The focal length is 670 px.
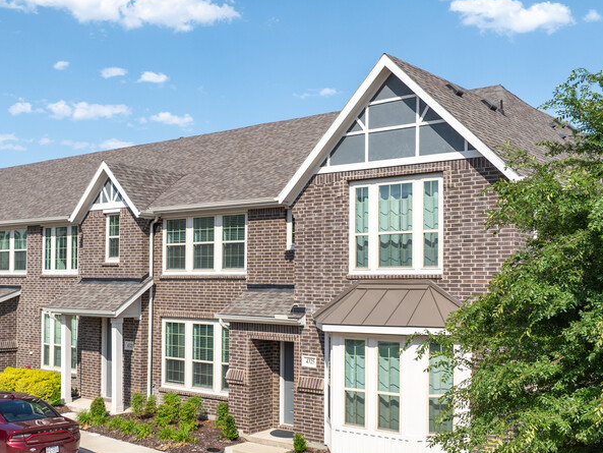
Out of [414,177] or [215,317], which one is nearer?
[414,177]

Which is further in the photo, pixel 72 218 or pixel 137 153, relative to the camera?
pixel 137 153

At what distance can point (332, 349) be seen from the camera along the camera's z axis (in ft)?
48.8

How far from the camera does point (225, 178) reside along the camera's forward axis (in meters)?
20.5

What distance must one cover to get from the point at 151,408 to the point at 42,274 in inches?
297

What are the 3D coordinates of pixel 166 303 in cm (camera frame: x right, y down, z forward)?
(-409, 233, 1998)

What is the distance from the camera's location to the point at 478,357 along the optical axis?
13.7 meters

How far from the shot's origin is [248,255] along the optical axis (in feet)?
60.4

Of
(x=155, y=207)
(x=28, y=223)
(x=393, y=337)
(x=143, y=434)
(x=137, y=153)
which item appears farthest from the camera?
(x=137, y=153)

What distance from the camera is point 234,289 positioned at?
61.1 ft

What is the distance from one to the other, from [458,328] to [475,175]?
719cm

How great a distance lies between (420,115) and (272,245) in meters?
5.27

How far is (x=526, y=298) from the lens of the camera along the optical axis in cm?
634

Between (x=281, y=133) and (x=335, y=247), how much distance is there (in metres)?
8.20

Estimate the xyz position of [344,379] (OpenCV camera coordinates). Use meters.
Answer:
(0.92, 3.33, 14.73)

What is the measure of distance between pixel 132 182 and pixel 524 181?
616 inches

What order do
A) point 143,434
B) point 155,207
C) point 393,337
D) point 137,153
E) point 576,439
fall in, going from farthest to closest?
1. point 137,153
2. point 155,207
3. point 143,434
4. point 393,337
5. point 576,439

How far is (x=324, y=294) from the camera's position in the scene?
52.4ft

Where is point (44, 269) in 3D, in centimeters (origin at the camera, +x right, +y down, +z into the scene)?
(-936, 153, 2366)

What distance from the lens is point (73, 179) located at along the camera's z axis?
27.3 meters

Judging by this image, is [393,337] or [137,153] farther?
[137,153]

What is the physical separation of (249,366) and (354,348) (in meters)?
3.55

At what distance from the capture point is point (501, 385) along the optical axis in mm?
6375
